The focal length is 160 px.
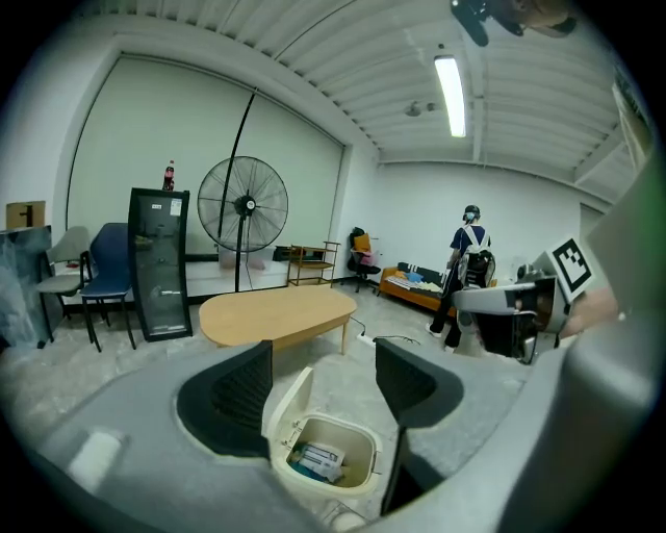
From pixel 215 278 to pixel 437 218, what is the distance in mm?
3444

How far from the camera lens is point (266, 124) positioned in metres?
1.488

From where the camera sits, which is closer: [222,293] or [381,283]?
[222,293]

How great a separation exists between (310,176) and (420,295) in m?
2.425

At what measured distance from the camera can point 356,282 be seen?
3277 millimetres

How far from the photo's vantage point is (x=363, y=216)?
10.014ft

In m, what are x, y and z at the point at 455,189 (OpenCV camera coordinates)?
(2.270, -1.342, 2.192)

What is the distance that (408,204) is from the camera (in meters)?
2.758

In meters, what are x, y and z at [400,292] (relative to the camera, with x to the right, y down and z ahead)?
(1.136, 0.423, 2.325)

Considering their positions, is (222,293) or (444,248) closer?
(222,293)

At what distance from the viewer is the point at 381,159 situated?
2.914 m

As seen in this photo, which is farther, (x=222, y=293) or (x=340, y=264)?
(x=340, y=264)

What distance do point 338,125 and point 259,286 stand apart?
2.639m

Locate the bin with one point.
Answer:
[330, 464]

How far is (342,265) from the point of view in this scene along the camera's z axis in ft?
9.827

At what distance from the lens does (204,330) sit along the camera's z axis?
0.528 meters

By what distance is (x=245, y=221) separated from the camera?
1230 millimetres

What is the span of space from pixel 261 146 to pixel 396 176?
2609 mm
